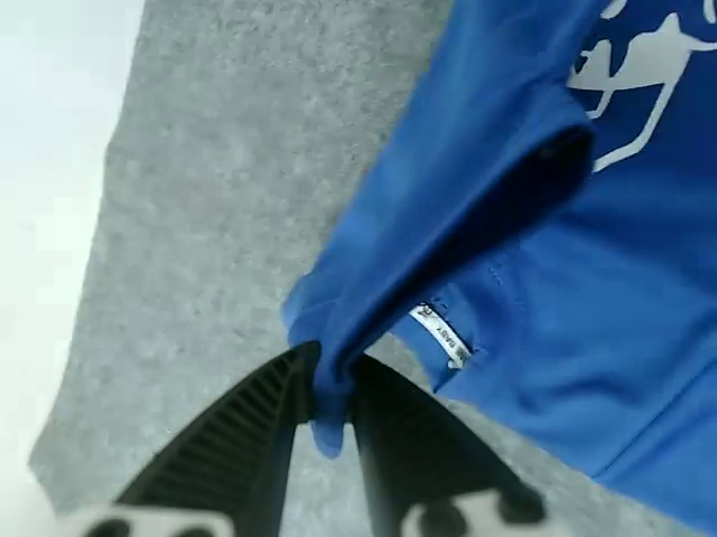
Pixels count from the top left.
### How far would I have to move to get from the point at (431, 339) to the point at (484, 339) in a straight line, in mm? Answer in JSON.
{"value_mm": 24}

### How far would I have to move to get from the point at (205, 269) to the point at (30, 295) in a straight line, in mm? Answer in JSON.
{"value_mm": 170}

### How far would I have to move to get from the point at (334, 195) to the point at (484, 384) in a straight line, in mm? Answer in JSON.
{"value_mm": 129}

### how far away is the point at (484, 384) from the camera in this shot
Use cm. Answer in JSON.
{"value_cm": 22}

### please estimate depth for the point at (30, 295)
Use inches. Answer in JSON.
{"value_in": 16}

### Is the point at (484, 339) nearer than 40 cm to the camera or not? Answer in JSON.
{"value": true}

